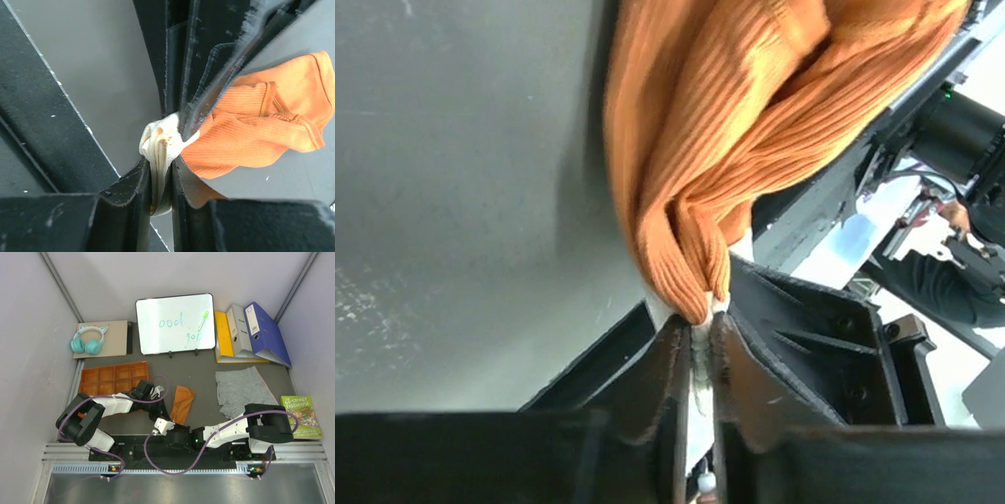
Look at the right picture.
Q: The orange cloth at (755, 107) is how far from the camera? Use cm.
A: approximately 11.5cm
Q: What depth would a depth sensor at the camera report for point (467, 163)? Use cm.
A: approximately 9.3cm
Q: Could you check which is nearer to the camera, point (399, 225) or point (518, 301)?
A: point (399, 225)
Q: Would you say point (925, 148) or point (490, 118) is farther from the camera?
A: point (925, 148)
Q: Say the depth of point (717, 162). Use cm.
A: approximately 12.3cm
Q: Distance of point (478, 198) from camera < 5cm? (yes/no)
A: no
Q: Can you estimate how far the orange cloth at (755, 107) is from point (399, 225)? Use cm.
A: approximately 7.7cm
